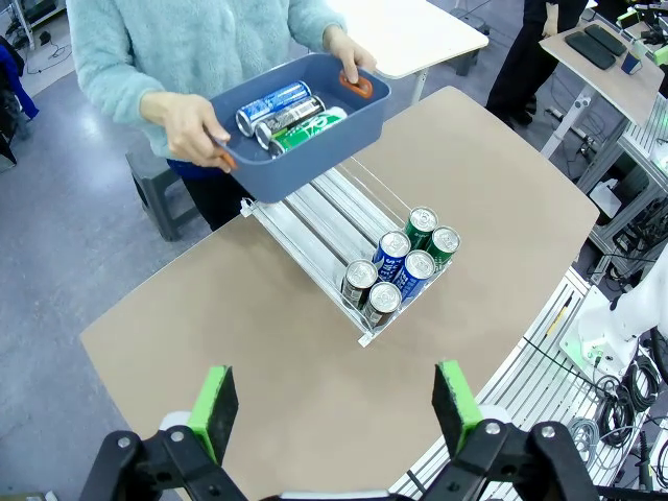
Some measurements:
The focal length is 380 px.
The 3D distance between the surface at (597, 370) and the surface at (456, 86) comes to 2.287 m.
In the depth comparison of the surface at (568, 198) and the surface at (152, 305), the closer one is the surface at (152, 305).
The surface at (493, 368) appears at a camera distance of 0.671 m.
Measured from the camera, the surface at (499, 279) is 0.760 m away.
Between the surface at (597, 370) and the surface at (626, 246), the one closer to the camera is the surface at (597, 370).
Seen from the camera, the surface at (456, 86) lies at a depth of 2.471 m.
